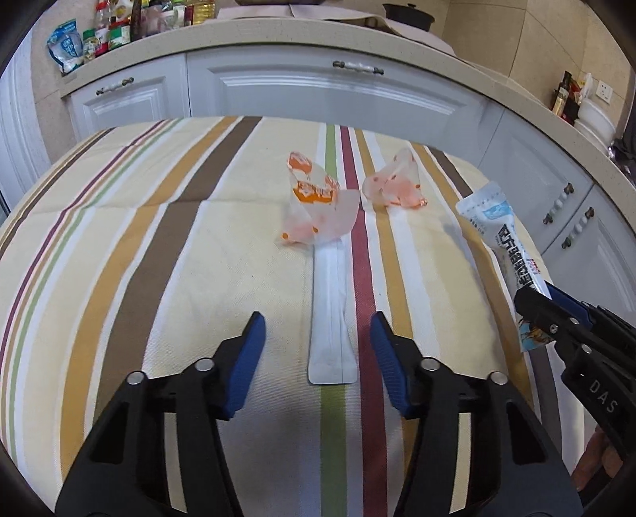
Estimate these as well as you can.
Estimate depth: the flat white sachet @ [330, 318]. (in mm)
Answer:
123 mm, roughly.
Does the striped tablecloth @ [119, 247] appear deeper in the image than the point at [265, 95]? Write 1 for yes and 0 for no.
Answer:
0
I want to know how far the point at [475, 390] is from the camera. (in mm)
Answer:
Somewhere near 65 mm.
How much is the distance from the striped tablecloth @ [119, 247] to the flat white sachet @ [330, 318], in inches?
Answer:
roughly 6.4 in
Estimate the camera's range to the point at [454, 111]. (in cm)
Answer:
That's 52.2 cm.
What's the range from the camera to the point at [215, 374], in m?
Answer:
I'd estimate 0.072 m.
